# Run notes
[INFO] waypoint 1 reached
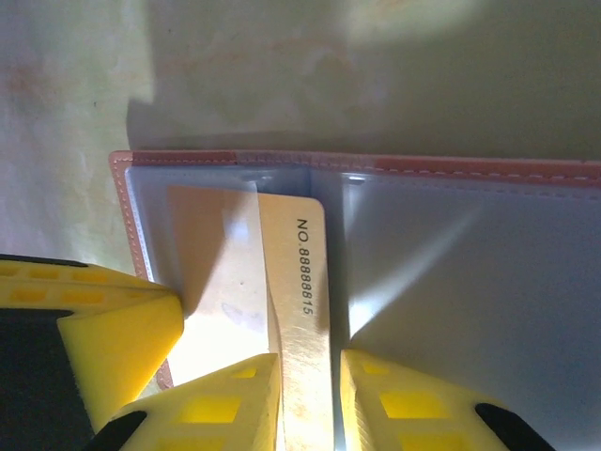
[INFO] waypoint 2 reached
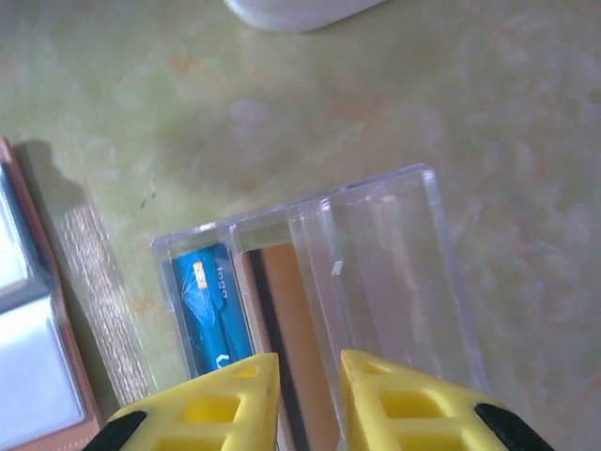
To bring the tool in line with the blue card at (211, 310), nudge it left.
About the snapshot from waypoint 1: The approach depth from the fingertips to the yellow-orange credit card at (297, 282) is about 0.6 centimeters.
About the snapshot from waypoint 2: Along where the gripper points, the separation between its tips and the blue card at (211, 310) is 5.1 centimeters.
